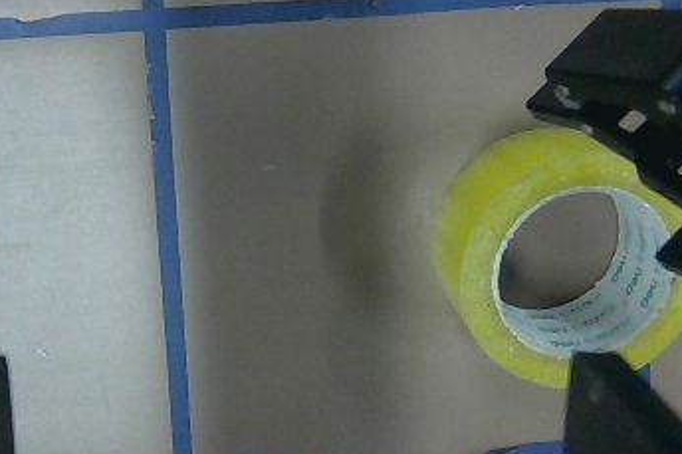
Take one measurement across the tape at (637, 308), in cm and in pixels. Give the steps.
Real size ~ 12.8 cm
Edge pixels: (467, 166), (655, 354)
Size in pixels = sqrt((655 - 467)**2 + (354 - 166)**2) = 266 px
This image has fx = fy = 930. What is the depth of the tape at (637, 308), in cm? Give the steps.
Depth = focal length * real size / size in pixels = 930 * 12.8 / 266 = 44.8 cm
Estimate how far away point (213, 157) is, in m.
0.44
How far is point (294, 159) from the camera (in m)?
0.44
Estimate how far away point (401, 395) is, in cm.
47.3
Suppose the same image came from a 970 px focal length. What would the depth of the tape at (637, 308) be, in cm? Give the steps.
Depth = focal length * real size / size in pixels = 970 * 12.8 / 266 = 46.7 cm
